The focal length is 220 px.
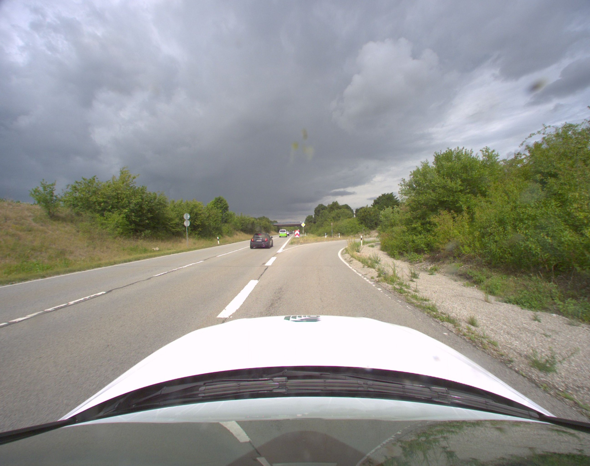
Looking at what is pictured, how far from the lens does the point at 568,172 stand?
21.3 ft

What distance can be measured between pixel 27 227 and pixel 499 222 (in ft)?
76.6

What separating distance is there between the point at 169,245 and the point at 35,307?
755 inches

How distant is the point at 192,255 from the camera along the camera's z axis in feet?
48.3

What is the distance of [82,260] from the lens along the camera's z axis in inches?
499

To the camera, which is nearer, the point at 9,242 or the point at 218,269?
the point at 218,269

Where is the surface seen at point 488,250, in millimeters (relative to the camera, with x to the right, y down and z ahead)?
(6281, 603, 7319)

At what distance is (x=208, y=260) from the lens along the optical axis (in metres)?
11.7

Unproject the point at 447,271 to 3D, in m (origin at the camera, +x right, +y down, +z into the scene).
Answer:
(5.64, 1.50, 8.41)

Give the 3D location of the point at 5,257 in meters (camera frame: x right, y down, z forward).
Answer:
(-13.37, 1.18, 10.05)

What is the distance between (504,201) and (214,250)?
1811cm

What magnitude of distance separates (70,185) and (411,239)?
25.6 metres

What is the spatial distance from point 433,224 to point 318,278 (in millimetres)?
8507

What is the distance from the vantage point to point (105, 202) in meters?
18.8

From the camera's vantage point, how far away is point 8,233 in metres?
11.4

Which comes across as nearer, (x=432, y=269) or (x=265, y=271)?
(x=265, y=271)

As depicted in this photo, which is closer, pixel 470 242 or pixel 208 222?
pixel 470 242

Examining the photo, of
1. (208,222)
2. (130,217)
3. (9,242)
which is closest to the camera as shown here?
(9,242)

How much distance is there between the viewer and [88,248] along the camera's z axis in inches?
556

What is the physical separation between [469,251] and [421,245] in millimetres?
3149

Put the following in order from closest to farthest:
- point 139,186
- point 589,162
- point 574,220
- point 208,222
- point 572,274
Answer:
point 572,274 → point 574,220 → point 589,162 → point 139,186 → point 208,222

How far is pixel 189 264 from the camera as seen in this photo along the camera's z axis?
1042 cm

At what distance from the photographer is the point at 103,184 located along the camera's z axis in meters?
17.4
